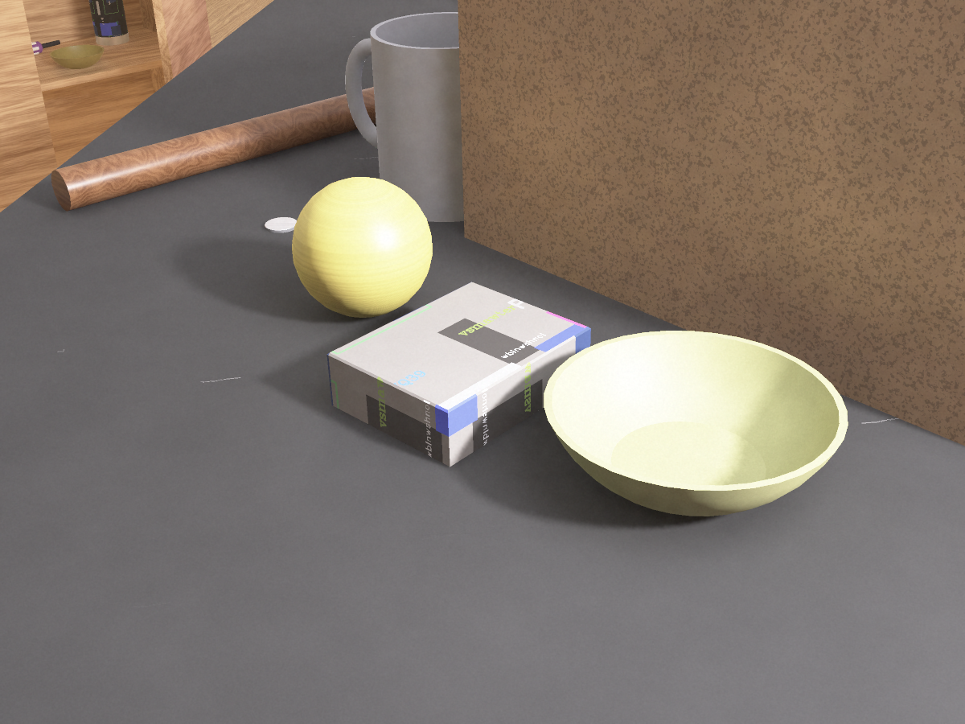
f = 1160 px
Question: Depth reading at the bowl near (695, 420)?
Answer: 47.4 cm

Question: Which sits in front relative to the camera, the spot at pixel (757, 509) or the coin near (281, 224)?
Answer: The spot at pixel (757, 509)

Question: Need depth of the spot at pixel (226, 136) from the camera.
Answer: 73.4 cm

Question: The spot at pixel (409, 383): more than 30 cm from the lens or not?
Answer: Yes

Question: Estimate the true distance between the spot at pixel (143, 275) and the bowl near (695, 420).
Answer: 30.7 cm

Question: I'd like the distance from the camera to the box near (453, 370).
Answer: 46.9 cm

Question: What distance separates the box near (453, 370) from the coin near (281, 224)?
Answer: 23.4 cm

